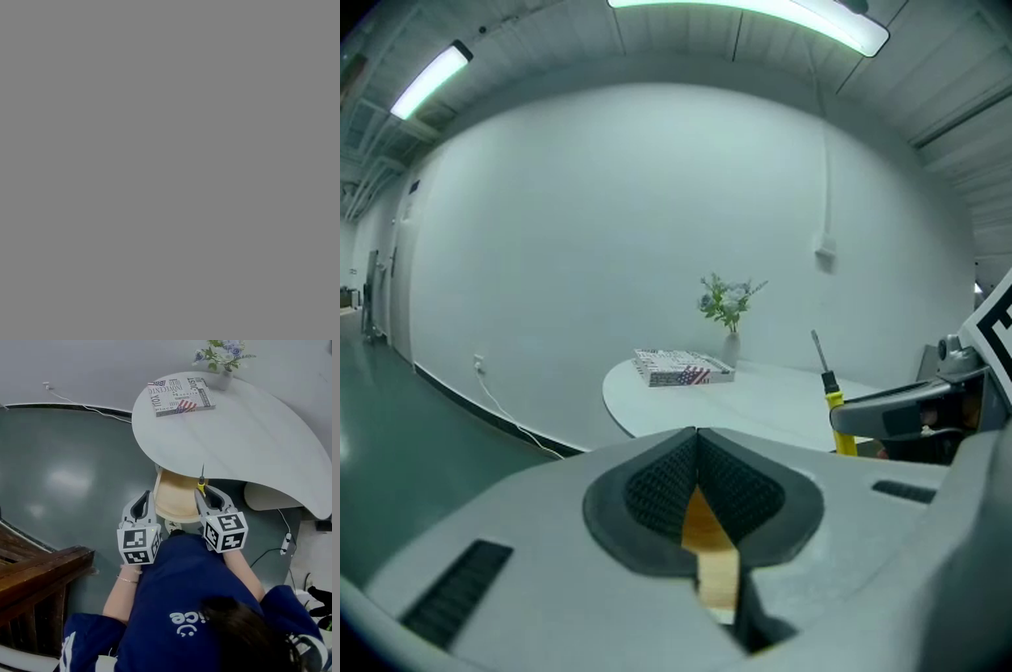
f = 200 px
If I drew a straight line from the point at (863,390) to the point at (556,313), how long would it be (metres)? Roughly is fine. ~1.39m
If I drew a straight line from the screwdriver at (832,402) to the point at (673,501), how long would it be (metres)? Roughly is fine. ~0.16m
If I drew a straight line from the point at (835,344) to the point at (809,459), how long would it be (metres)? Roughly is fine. ~0.98m
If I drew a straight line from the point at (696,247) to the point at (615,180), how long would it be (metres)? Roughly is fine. ~0.49m
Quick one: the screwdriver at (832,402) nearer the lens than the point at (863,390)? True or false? True
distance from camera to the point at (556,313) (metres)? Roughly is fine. ~0.84m
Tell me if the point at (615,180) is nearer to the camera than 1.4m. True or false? True
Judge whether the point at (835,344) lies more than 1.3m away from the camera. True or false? False
